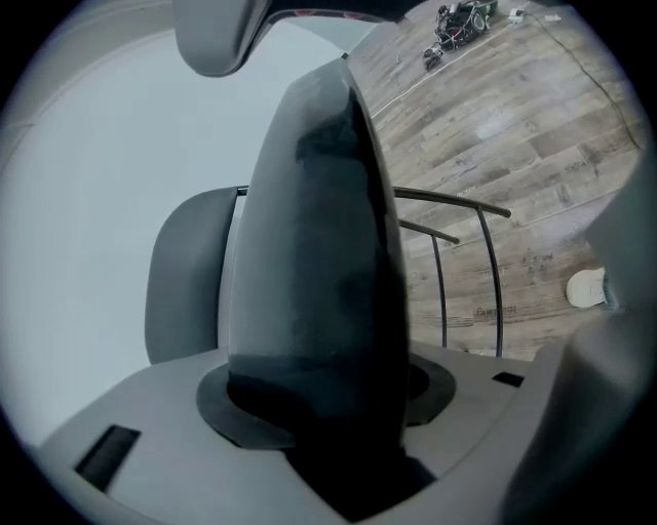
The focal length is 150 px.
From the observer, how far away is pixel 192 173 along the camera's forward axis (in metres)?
0.34

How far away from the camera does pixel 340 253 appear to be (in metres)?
0.08

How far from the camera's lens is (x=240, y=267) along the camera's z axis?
86 mm

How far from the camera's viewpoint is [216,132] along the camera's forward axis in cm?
34.3

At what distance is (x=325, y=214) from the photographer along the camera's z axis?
0.274ft

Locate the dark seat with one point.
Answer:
[187,277]

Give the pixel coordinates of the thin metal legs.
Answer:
(494, 267)

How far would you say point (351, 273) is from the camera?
0.08 meters
